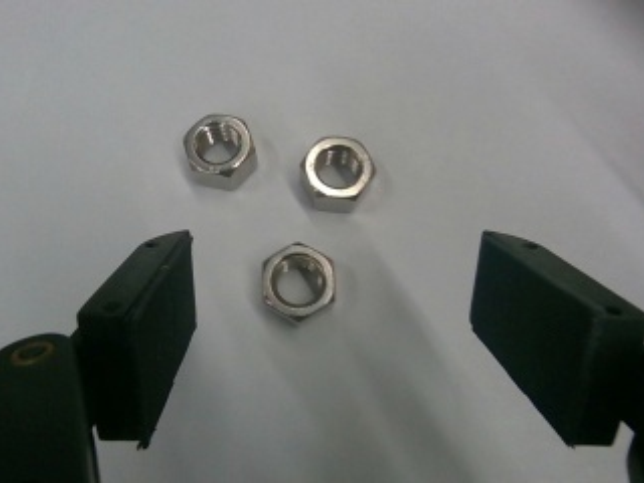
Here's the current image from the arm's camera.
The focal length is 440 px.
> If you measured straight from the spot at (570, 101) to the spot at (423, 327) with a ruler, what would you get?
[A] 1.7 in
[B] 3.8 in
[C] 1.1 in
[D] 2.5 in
B
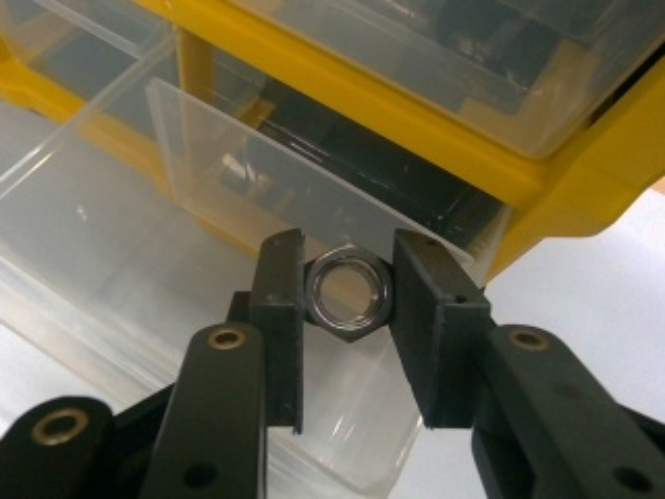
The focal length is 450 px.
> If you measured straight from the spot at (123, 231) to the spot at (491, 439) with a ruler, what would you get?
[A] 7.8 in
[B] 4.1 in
A
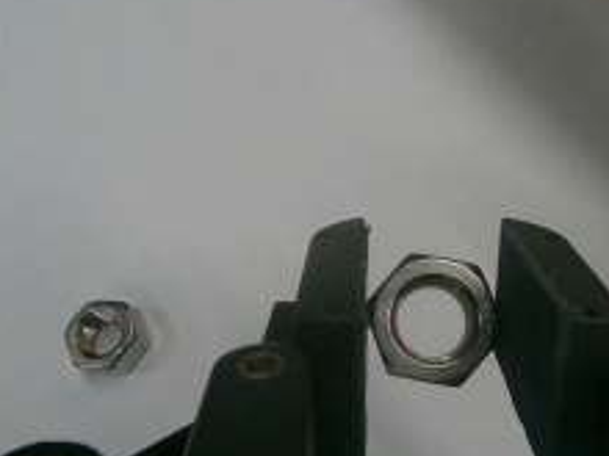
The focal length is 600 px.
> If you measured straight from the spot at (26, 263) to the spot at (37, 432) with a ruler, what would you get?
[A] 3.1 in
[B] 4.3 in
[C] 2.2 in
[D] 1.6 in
C
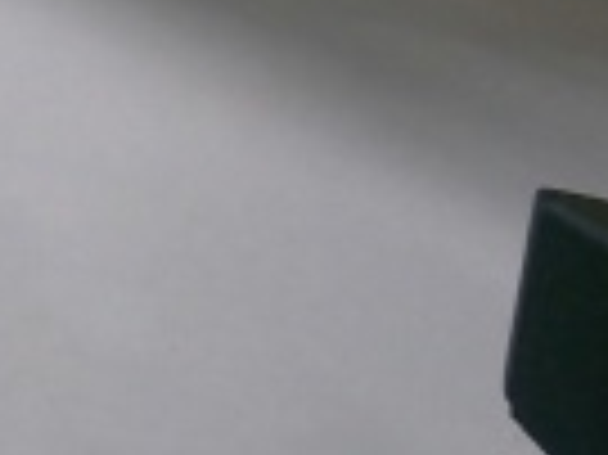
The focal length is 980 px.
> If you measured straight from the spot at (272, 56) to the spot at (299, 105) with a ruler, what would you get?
0.6 in.
